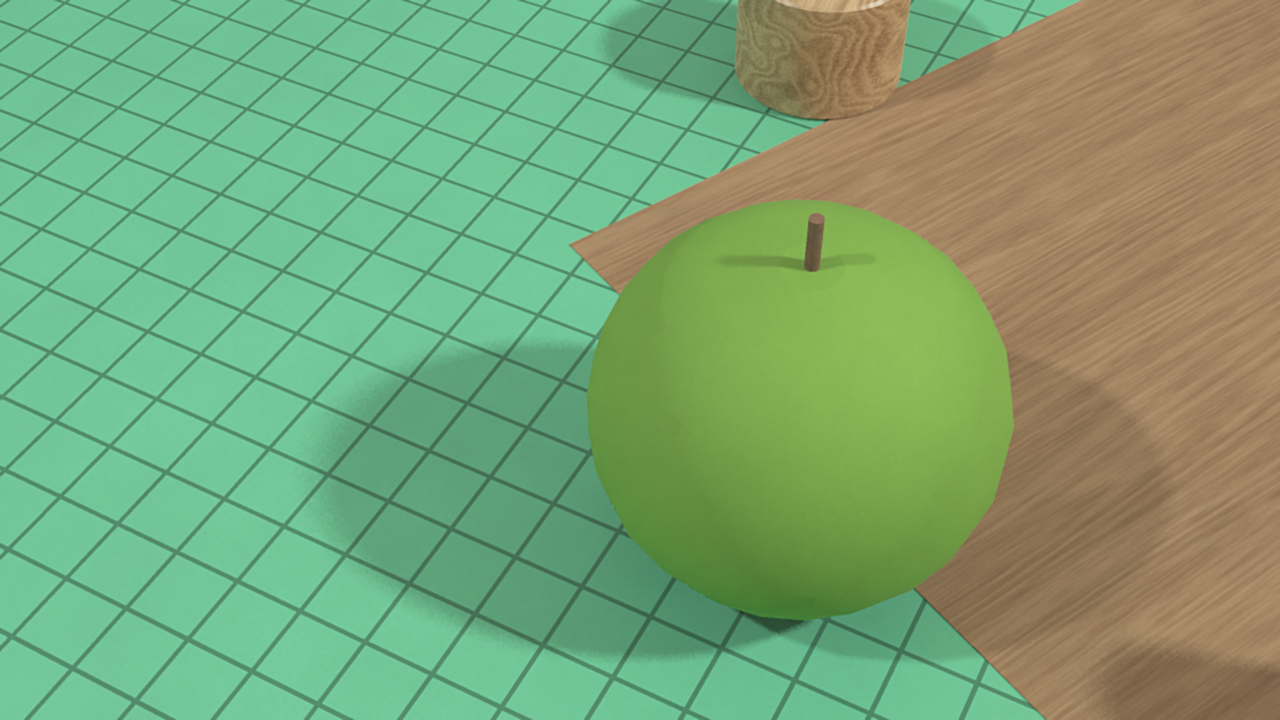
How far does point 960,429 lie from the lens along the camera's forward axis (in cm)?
24.4

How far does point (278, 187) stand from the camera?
14.35 inches

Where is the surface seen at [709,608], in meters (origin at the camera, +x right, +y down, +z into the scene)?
(0.013, 0.045, 0.284)

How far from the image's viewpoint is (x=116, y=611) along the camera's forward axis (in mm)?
284

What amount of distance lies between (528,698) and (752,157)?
0.152 metres

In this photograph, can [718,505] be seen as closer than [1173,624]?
Yes

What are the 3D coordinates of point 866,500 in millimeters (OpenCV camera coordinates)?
(35, 21, 239)

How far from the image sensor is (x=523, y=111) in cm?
38.3

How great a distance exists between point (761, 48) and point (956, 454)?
158 millimetres

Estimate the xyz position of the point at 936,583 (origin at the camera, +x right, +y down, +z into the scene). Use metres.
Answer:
(0.054, 0.041, 0.287)

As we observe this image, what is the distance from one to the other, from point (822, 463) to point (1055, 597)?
0.074m

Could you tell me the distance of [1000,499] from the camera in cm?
30.0

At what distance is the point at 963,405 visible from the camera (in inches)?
9.61

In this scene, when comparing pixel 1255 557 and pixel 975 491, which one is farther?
pixel 1255 557

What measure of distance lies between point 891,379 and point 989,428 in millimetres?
22

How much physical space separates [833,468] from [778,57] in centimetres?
16.0

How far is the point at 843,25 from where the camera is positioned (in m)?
0.360

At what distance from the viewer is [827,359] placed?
0.238 m

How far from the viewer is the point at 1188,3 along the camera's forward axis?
41.3 centimetres

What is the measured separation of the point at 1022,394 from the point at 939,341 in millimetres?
81

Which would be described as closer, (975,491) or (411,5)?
(975,491)

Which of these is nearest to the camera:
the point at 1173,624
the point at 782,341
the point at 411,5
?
the point at 782,341

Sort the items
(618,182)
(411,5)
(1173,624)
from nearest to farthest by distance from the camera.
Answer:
(1173,624), (618,182), (411,5)
